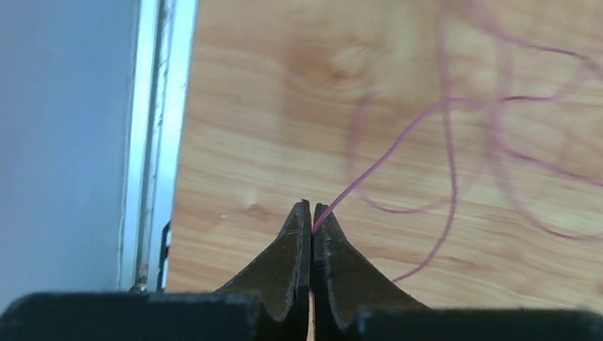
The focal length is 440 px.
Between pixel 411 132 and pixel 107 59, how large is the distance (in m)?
0.14

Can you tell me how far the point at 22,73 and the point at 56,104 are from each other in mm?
23

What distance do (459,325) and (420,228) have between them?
0.18 meters

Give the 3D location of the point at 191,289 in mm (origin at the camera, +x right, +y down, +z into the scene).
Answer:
(-59, 63, 236)

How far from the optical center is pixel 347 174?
0.664 feet

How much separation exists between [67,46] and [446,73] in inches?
5.91

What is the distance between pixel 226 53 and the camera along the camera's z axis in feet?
0.62

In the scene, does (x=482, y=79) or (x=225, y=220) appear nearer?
(x=482, y=79)

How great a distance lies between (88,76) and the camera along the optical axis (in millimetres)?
182

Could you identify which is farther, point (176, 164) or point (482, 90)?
point (176, 164)

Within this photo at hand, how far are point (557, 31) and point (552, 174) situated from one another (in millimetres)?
62

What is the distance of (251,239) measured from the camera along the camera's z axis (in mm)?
221

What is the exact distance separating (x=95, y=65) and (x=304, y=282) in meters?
0.15

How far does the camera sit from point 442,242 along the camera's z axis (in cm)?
21.1

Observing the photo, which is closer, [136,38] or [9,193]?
[9,193]

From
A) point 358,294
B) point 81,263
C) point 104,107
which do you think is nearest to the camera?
point 358,294

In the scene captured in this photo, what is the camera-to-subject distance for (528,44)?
0.17 m

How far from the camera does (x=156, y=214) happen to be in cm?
23.8

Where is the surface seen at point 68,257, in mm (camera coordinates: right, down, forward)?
(-114, 43, 216)

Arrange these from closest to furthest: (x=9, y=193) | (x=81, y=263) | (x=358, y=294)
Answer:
1. (x=358, y=294)
2. (x=9, y=193)
3. (x=81, y=263)

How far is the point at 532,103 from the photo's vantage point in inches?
7.15

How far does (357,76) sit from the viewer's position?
0.18m

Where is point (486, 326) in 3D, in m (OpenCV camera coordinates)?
(0.014, 0.012, 0.033)
